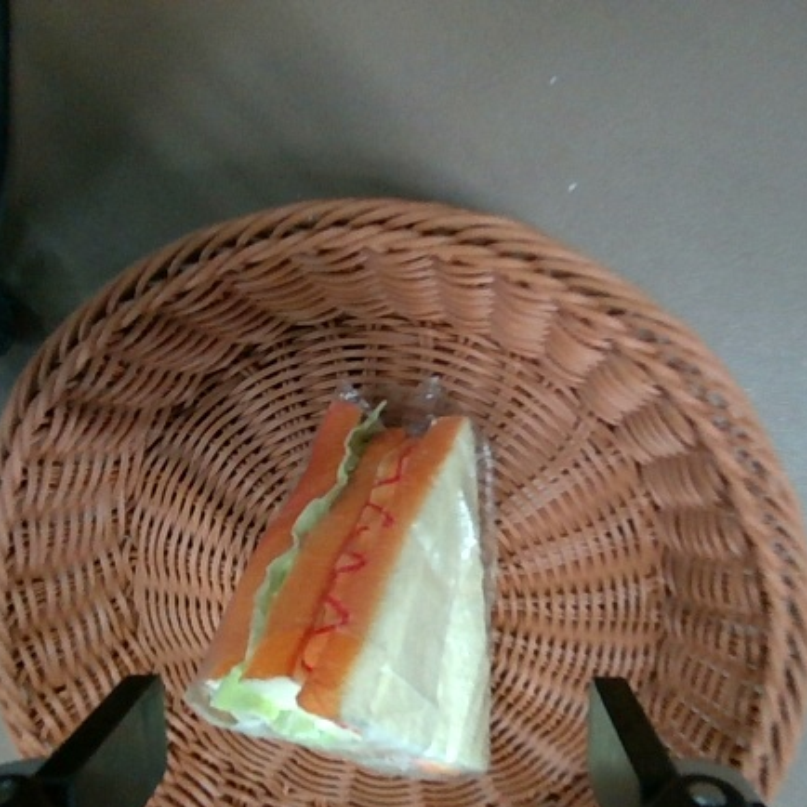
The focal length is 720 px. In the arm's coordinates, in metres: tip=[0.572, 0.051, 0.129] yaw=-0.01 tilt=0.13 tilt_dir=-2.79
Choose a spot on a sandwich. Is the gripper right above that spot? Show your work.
Sandwich: pixel (350, 642)
Spot straight below the gripper: (398, 642)
Gap right in the image ≈ -0.010 m
Gap up in the image ≈ 0.006 m
Image right, in the arm's axes = (cos(yaw), sin(yaw)) = (cos(-0.01), sin(-0.01)) = (1.000, -0.010)
Image up, in the arm's axes = (-sin(yaw), cos(yaw)) = (0.010, 1.000)
Move = gap right × image right + gap up × image up = -0.010 × (1.000, -0.010) + 0.006 × (0.010, 1.000) = (-0.010, 0.006) m
Goal = tip + move = (0.572, 0.051) + (-0.010, 0.006) = (0.562, 0.057) m
Distance to move = √((-0.010)² + 0.006²) = 0.012 m
Lined up (within 0.02 m)? 0.012 < 0.02, so yes
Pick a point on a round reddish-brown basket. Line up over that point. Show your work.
Round reddish-brown basket: pixel (153, 436)
Spot straight below the gripper: (398, 642)
Gap right in the image ≈ -0.112 m
Gap up in the image ≈ 0.035 m
Image right, in the arm's axes = (cos(yaw), sin(yaw)) = (cos(-0.01), sin(-0.01)) = (1.000, -0.010)
Image up, in the arm's axes = (-sin(yaw), cos(yaw)) = (0.010, 1.000)
Move = gap right × image right + gap up × image up = -0.112 × (1.000, -0.010) + 0.035 × (0.010, 1.000) = (-0.112, 0.036) m
Goal = tip + move = (0.572, 0.051) + (-0.112, 0.036) = (0.460, 0.087) m
Distance to move = √((-0.112)² + 0.036²) = 0.118 m
Lined up before moving (within 0.02 m)? 0.118 ≥ 0.02, so no
